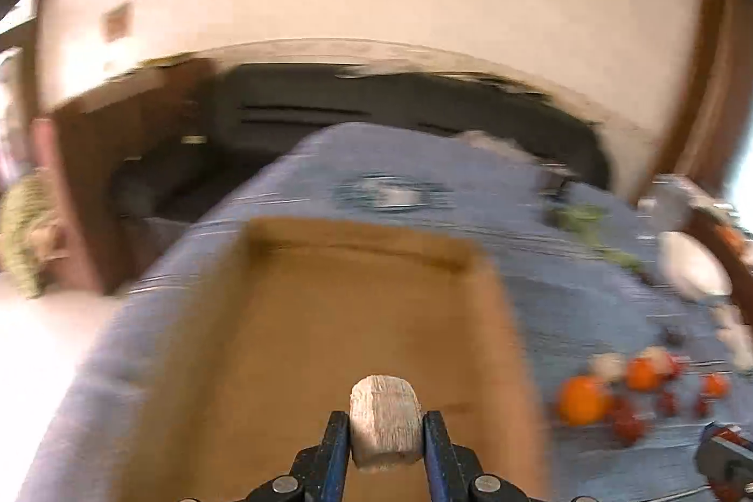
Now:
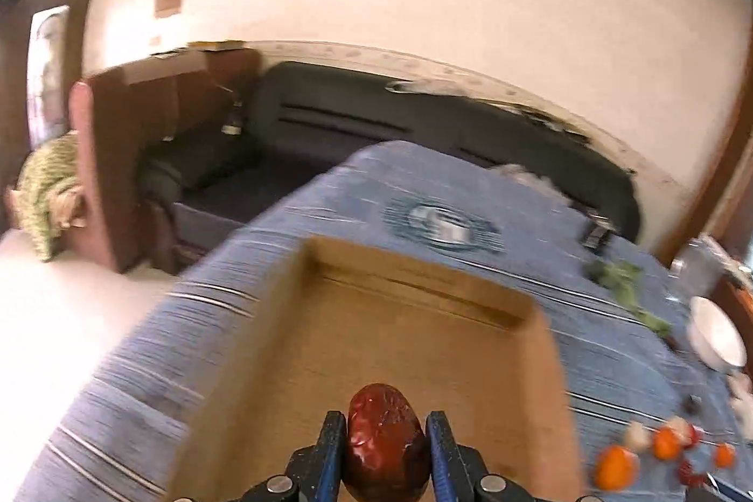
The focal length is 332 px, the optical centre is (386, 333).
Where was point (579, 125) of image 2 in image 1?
[537, 85]
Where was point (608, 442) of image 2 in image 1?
[574, 375]
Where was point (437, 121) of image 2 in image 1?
[393, 100]
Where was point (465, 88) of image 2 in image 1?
[418, 63]
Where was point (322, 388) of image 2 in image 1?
[273, 348]
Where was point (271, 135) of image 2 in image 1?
[233, 138]
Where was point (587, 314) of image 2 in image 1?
[545, 256]
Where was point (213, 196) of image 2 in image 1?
[184, 205]
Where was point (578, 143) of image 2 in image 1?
[536, 101]
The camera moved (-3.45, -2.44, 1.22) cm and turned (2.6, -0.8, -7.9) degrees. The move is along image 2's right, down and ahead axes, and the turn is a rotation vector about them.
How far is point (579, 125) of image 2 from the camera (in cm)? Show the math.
In image 1: (537, 85)
Lens distortion: too large to triangulate
Depth by eye ≈ 109.1 cm
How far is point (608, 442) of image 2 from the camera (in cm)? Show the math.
In image 1: (574, 375)
Lens distortion: too large to triangulate
Depth by eye ≈ 22.5 cm
